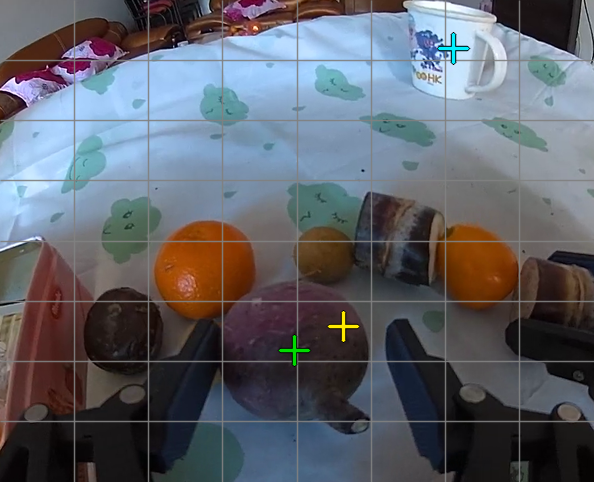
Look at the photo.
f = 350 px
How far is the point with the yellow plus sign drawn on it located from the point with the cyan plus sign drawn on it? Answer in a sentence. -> Going straight from the point with the yellow plus sign drawn on it to the point with the cyan plus sign drawn on it covers 11.8 in.
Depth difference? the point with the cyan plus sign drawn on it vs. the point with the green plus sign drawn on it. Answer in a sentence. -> The offset in depth of the point with the cyan plus sign drawn on it relative to the point with the green plus sign drawn on it is 6.9 in.
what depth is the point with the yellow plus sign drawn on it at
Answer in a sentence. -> The photo places the point with the yellow plus sign drawn on it at a depth of 4.0 in.
